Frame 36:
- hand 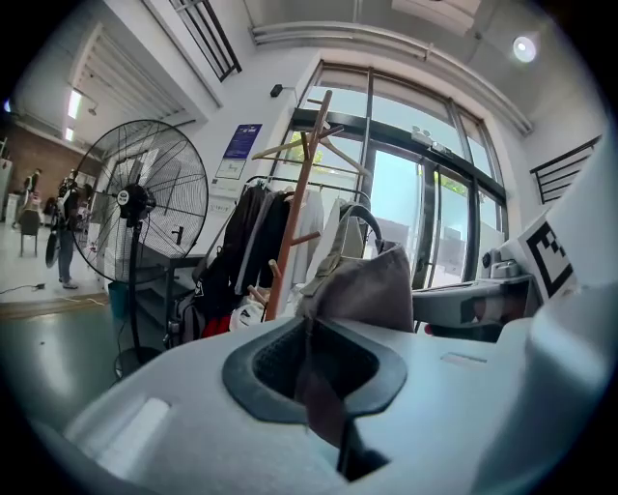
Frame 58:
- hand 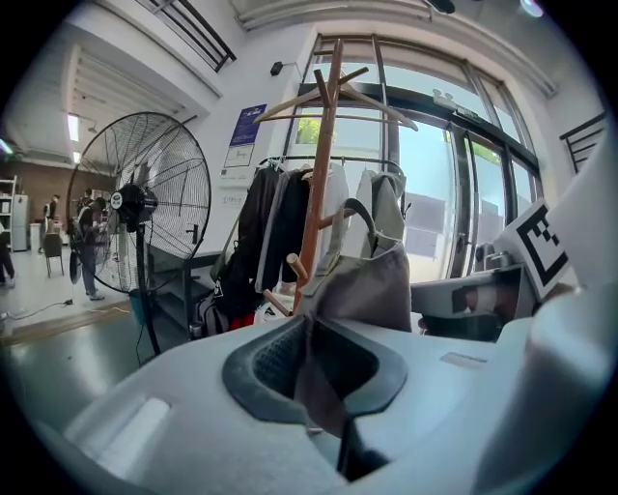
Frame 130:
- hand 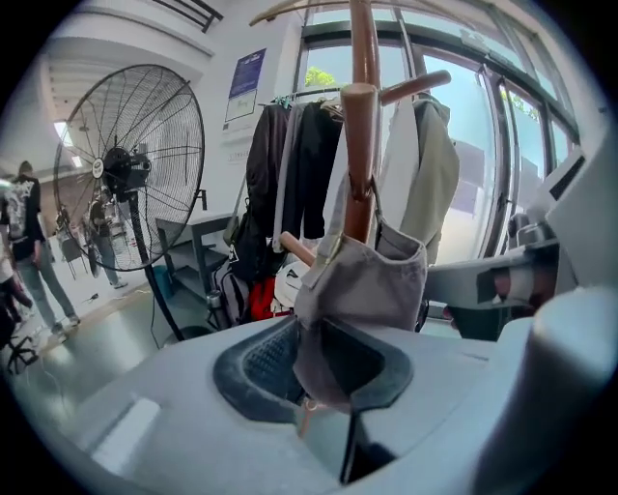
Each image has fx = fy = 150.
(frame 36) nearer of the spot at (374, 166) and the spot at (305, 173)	the spot at (305, 173)
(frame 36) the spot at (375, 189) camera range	135.2 cm
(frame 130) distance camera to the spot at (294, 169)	51.9 cm
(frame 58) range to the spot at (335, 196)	70.7 cm
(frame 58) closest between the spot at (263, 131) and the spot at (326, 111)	the spot at (326, 111)
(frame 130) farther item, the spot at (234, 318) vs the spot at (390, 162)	the spot at (234, 318)
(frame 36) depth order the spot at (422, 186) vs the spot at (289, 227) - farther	the spot at (422, 186)
